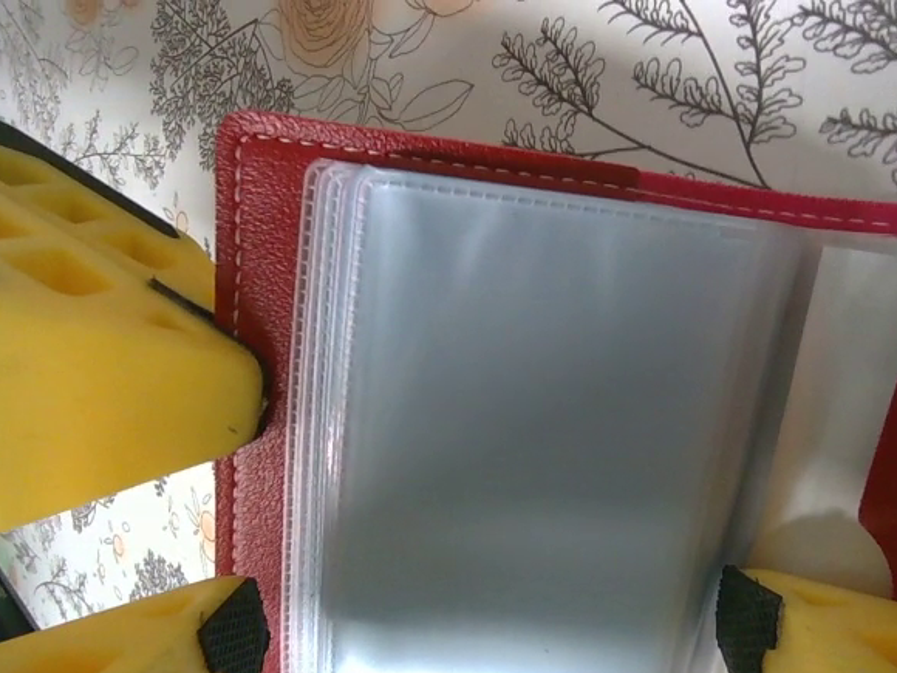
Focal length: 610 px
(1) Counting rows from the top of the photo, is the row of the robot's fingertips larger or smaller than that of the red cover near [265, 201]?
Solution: larger
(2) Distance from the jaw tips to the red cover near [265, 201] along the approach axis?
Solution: approximately 1.9 cm
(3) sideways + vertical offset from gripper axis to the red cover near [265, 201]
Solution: left: 3.3 cm, up: 5.7 cm
